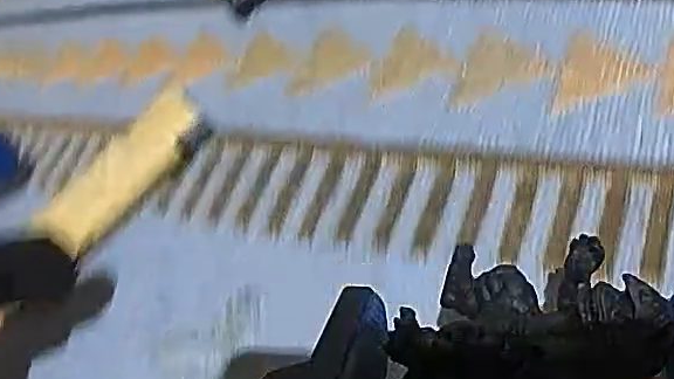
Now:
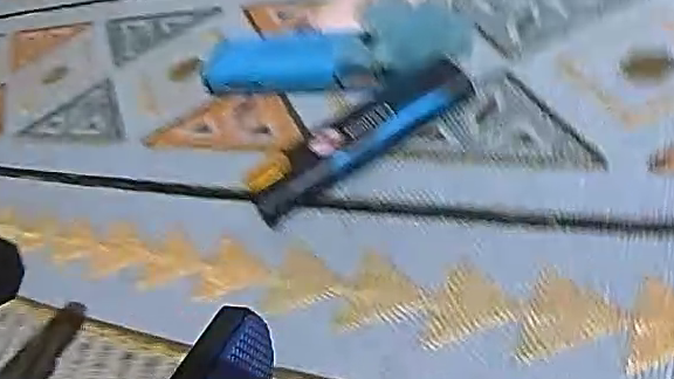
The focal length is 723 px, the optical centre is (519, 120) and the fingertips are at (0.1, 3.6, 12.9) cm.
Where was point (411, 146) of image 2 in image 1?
out of view
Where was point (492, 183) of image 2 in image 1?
out of view
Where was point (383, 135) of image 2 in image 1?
out of view
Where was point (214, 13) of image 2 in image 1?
out of view
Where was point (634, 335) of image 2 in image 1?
[561, 79]
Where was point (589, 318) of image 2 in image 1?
[520, 69]
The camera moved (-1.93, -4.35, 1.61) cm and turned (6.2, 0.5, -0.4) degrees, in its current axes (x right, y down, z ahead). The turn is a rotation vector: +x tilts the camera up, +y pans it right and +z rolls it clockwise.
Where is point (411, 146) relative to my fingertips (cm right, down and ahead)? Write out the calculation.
Same point in image 1: out of view, so can't triangulate
Depth: about 23.4 cm
Right of the camera = (x - centre x) * depth / focal length = (411 - 519) * 23.4 / 723 = -3.5 cm
Down from the camera = (y - centre y) * depth / focal length = (146 - 120) * 23.4 / 723 = 0.8 cm
Offset = (right, down, depth) - fingertips = (-3.5, 0.8, 23.4) - (0.1, 3.6, 12.9) = (-3.6, -2.8, 10.5) cm
Between the fingers? no
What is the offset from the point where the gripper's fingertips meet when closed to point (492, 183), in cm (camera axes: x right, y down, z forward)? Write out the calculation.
Same point in image 1: out of view, so can't triangulate
Depth: about 21.6 cm
Right of the camera = (x - centre x) * depth / focal length = (492 - 519) * 21.6 / 723 = -0.8 cm
Down from the camera = (y - centre y) * depth / focal length = (183 - 120) * 21.6 / 723 = 1.9 cm
Offset = (right, down, depth) - fingertips = (-0.8, 1.9, 21.6) - (0.1, 3.6, 12.9) = (-0.9, -1.7, 8.7) cm
Between the fingers? no
